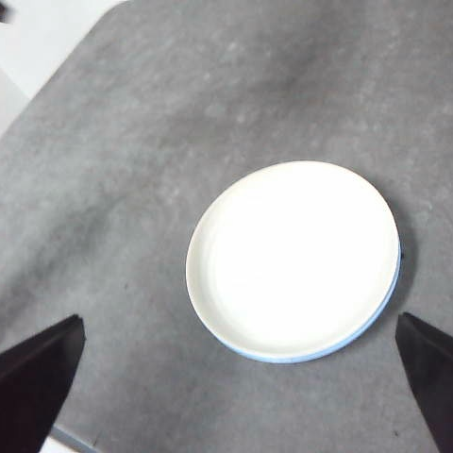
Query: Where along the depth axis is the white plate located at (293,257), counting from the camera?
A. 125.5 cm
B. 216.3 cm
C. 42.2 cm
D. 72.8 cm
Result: C
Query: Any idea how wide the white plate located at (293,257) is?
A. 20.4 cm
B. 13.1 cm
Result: A
